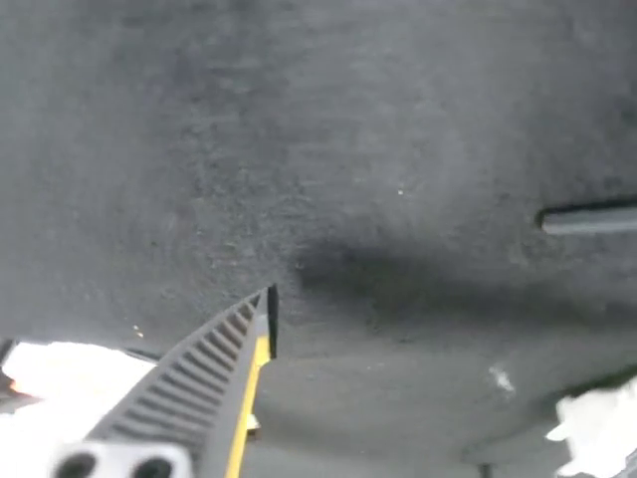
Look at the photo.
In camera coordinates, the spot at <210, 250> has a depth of 0.133 m.
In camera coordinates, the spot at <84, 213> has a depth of 0.134 m.
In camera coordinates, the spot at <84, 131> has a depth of 0.109 m.
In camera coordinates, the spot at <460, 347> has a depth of 0.141 m.
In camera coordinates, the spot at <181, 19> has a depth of 0.082 m.
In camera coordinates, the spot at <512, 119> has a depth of 0.082 m.
